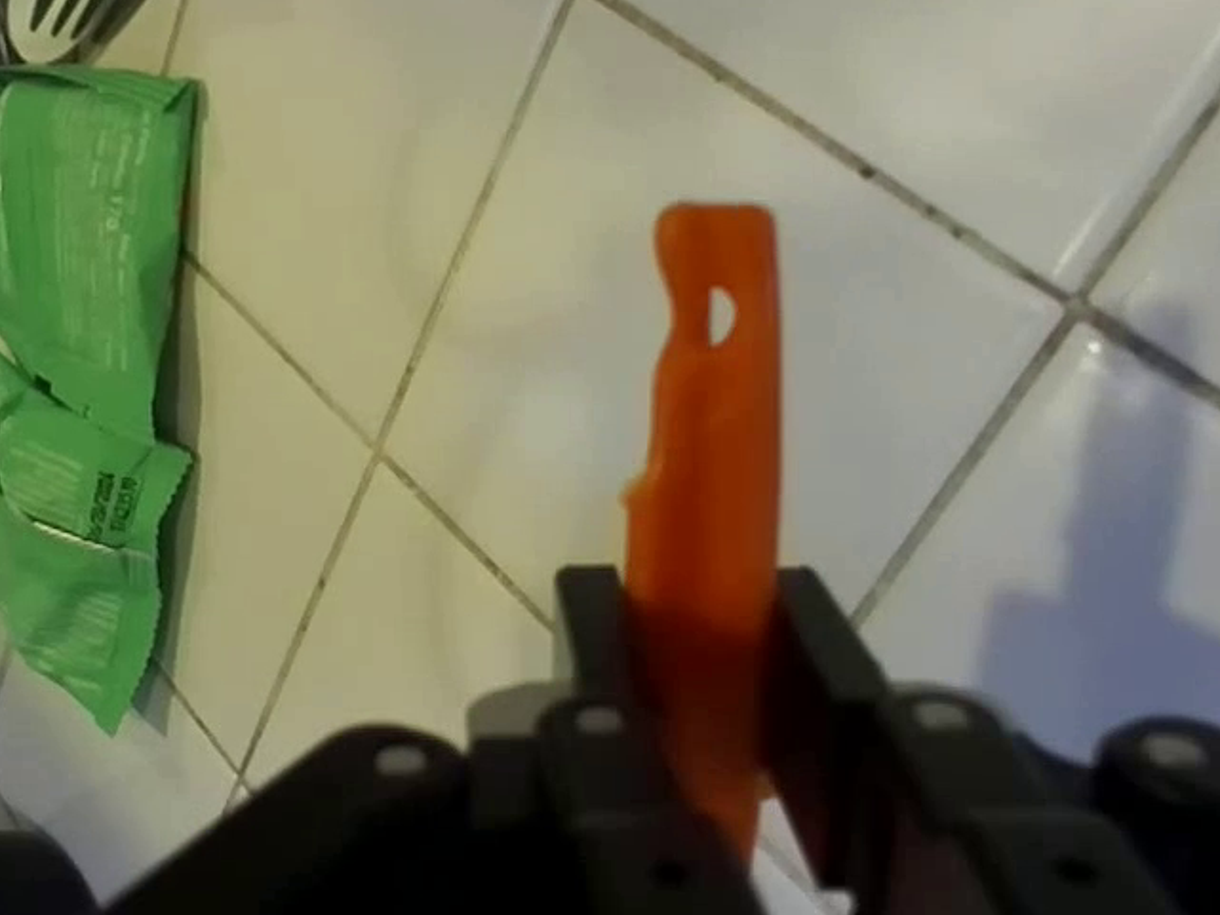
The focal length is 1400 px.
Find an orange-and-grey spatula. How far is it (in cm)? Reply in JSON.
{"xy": [716, 491], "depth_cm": 15.5}
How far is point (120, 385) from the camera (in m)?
0.36
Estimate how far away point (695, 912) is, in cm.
9.4
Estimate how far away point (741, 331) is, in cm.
15.4
